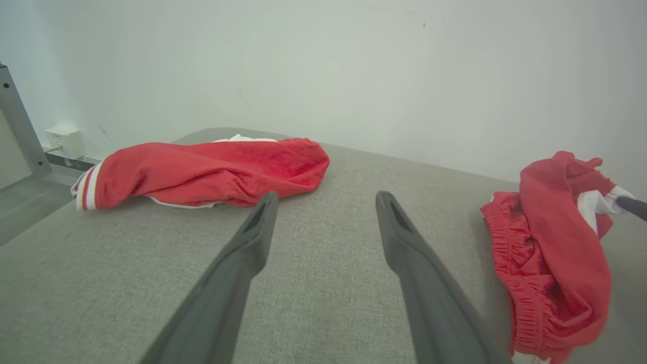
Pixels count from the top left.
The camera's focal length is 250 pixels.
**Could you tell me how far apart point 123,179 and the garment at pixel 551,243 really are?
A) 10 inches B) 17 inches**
B)

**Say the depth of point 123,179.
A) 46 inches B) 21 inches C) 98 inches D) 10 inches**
D)

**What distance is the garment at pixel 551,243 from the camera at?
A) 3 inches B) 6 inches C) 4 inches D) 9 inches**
D)

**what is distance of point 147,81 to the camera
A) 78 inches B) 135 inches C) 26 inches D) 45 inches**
C)

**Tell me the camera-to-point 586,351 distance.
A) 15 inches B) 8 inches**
B)

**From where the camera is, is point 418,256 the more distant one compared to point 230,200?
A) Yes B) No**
B)

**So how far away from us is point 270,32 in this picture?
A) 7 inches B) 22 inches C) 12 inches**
B)

